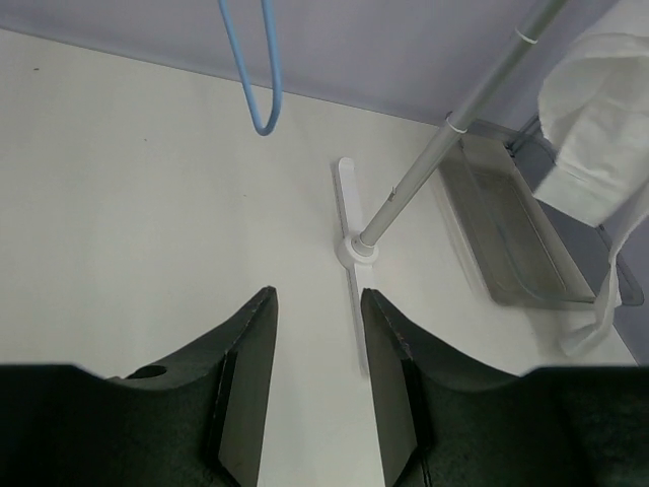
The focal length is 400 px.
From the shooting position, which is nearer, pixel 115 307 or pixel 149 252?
pixel 115 307

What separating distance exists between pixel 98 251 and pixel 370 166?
47.2 centimetres

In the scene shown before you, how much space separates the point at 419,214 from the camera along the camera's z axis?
70.9cm

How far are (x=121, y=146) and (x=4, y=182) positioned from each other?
14.2cm

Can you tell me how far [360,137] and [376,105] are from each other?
5.54 inches

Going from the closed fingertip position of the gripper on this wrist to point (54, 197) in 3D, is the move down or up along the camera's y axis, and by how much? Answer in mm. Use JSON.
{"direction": "up", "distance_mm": 78}

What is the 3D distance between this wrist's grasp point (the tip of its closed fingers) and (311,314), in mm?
365

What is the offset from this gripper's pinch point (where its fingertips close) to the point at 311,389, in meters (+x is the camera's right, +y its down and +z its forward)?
(-0.014, 0.143, 0.302)

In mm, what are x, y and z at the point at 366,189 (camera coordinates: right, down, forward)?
(71, -101, 693)

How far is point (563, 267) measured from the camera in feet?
2.603

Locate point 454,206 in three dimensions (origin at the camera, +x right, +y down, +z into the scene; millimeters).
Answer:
(247, -78, 758)

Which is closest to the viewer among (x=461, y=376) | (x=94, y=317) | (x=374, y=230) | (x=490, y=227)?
(x=461, y=376)

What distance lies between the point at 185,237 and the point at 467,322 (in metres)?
0.431

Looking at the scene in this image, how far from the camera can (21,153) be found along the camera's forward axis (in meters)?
0.476

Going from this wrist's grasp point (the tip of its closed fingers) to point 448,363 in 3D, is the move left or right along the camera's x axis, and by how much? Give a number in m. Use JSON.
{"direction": "right", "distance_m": 0.027}

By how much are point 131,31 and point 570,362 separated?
90.7cm

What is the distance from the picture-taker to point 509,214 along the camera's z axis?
2.741 ft

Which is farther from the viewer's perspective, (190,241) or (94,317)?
(190,241)

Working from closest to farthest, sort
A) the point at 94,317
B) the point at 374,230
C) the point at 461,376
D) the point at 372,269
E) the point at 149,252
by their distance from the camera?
the point at 461,376
the point at 94,317
the point at 149,252
the point at 374,230
the point at 372,269

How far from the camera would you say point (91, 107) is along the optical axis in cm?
55.8

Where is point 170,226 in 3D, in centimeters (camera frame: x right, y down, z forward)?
(-19.6, -2.6, 49.9)

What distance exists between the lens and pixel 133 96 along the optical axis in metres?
0.601

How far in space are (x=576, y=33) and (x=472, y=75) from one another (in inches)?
8.68

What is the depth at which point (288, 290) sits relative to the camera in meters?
0.515

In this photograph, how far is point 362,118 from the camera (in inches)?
32.19

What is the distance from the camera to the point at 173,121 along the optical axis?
1.984ft

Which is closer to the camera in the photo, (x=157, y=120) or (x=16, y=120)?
(x=16, y=120)
